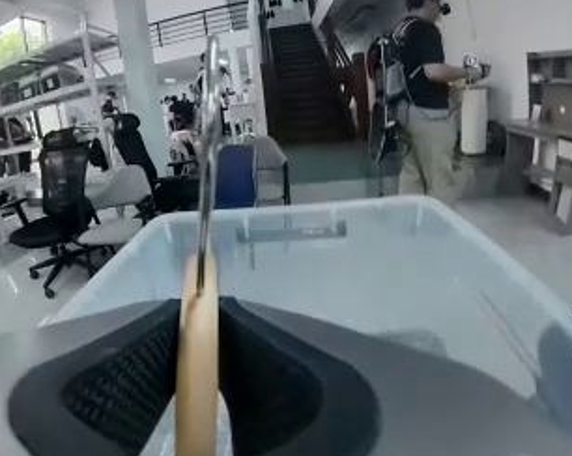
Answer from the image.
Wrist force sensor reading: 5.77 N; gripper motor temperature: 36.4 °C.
<question>Tell me which of the container near 412,249 and pixel 113,163 is more distant from the lens.</question>
<answer>pixel 113,163</answer>
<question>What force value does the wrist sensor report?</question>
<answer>It reports 5.77 N.</answer>
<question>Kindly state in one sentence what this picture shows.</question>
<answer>The picture shows a gripper holding a wooden object with a metal part by a translucent plastic bin, in a large room with chairs, a staircase and a person wearing a backpack.</answer>
<question>What's the range from the camera to pixel 335,187 (feet)? A rough figure will do. Just the number.</question>
<answer>9</answer>
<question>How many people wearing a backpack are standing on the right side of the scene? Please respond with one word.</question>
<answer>One</answer>
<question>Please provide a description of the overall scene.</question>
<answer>The gripper holds a light wooden object with a metal upper part in front of a translucent, bluish plastic bin. Behind the bin is a spacious indoor room with office chairs and shelving on the left and a dark staircase in the centre. A person in a dark shirt and light trousers, wearing a backpack, stands on the right.</answer>
<question>What's the camera depth reading for pixel 143,135 (feet)? A rough figure will do. Just the number.</question>
<answer>7</answer>
<question>Need the farther of pixel 412,238 and pixel 12,275 from the camera.</question>
<answer>pixel 12,275</answer>
